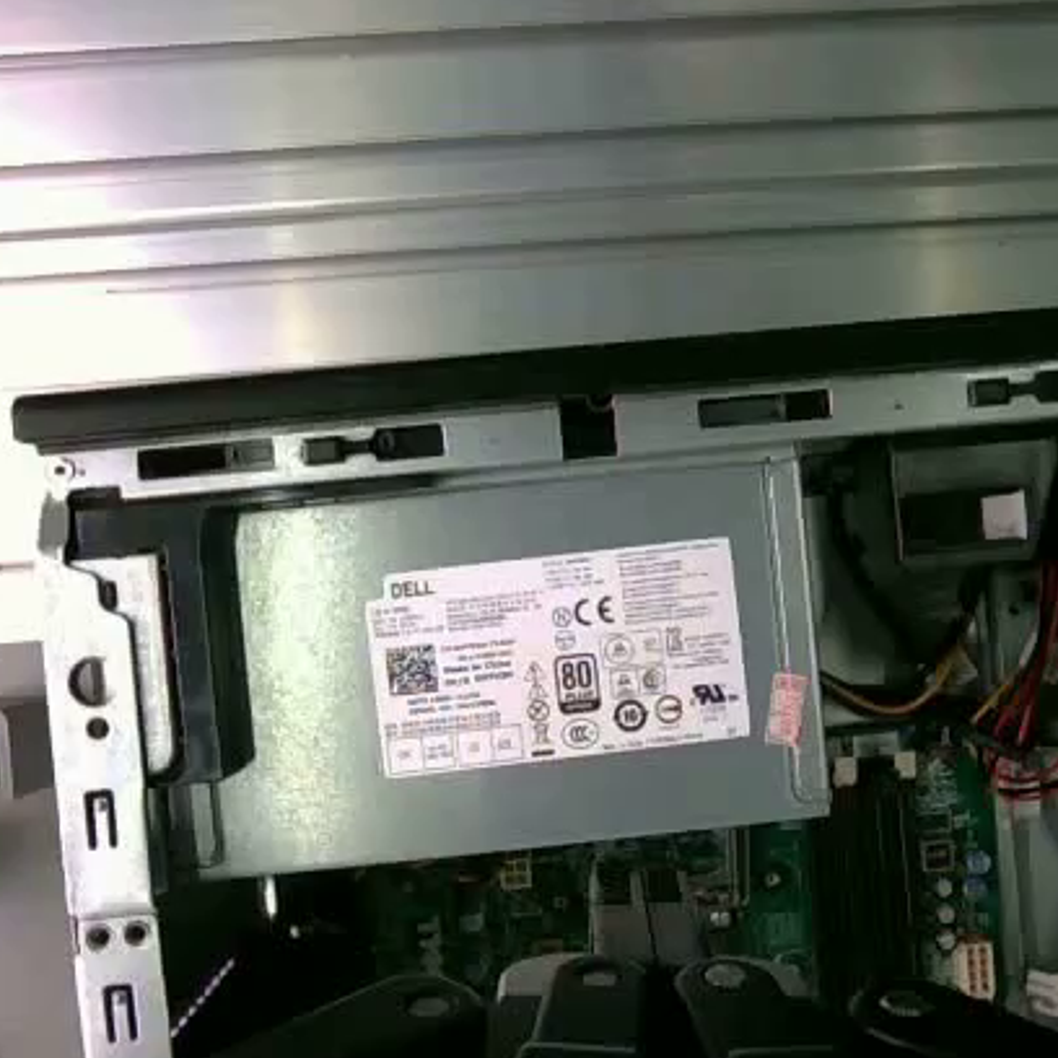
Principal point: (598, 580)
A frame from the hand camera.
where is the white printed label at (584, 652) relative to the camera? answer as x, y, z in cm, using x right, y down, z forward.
(-0.3, 1.5, 21.6)
